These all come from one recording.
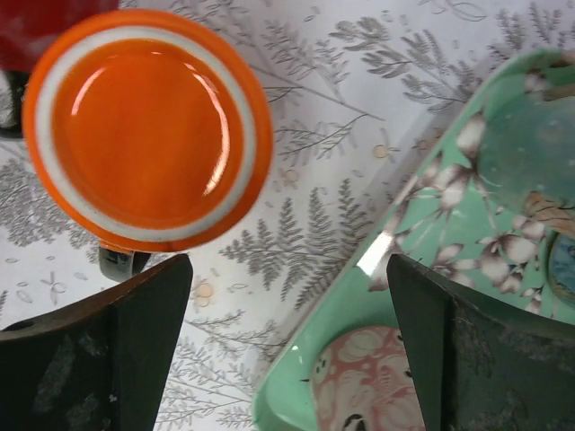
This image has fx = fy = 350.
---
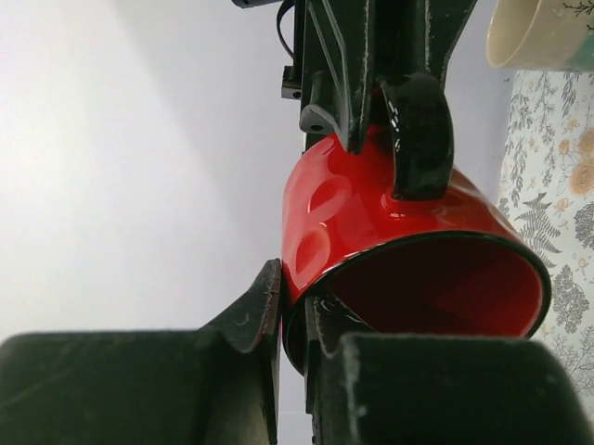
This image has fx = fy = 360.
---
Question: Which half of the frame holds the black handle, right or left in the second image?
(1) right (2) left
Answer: 1

